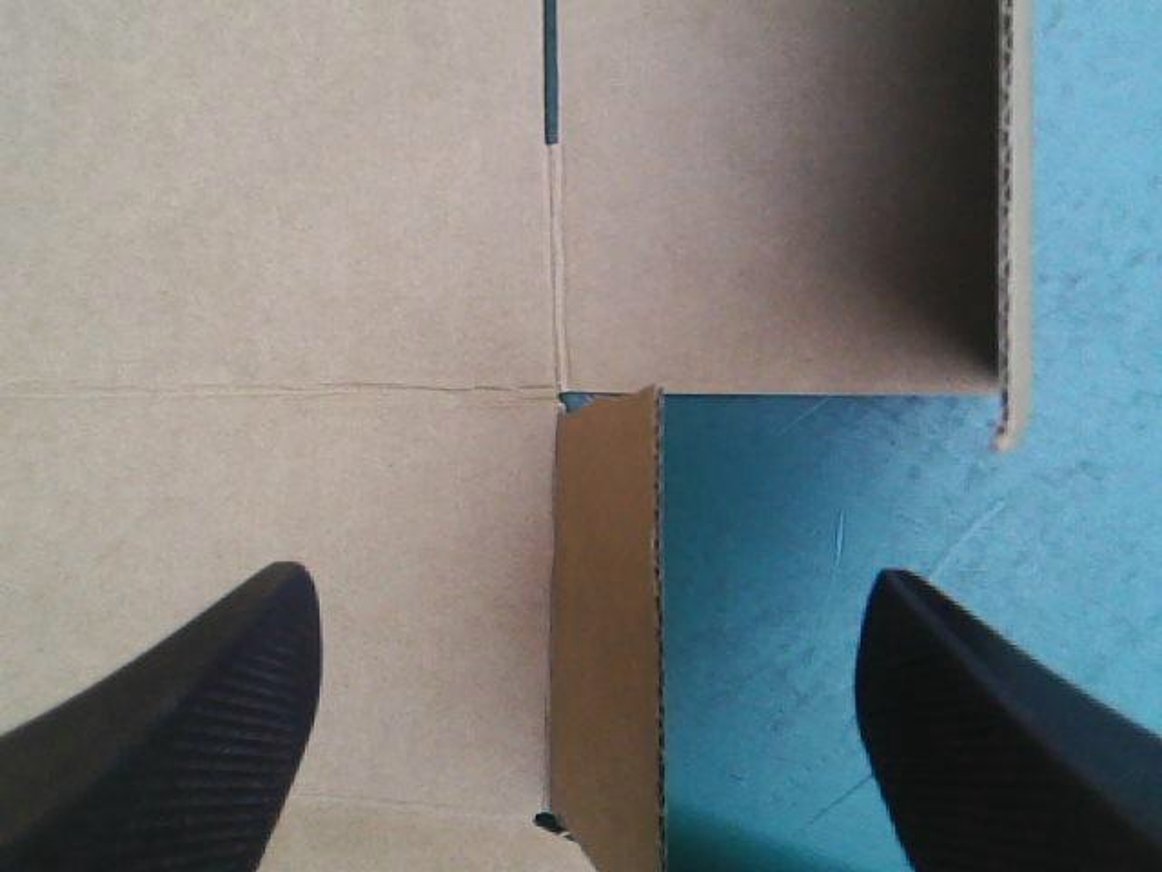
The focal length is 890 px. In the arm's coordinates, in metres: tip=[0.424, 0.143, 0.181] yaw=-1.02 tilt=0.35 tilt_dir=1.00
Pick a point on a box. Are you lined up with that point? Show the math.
Box: at (313, 280)
Going straight down, the gripper lands at: (615, 570)
Error right in the picture ~ -0.087 m
Error up in the picture ~ 0.055 m
Picture right, in the arm's axes = (cos(yaw), sin(yaw)) = (cos(-1.02), sin(-1.02)) = (0.523, -0.852)
Picture up, in the arm's axes = (-sin(yaw), cos(yaw)) = (0.852, 0.523)
Move = error right * picture right + error up * picture up = -0.087 * (0.523, -0.852) + 0.055 * (0.852, 0.523) = (0.001, 0.103) m
New position = tip + move = (0.424, 0.143) + (0.001, 0.103) = (0.425, 0.246) m
Length of the move = sqrt(0.001**2 + 0.103**2) = 0.103 m
Lined up (within 0.02 m)? 0.103 >= 0.02, so no
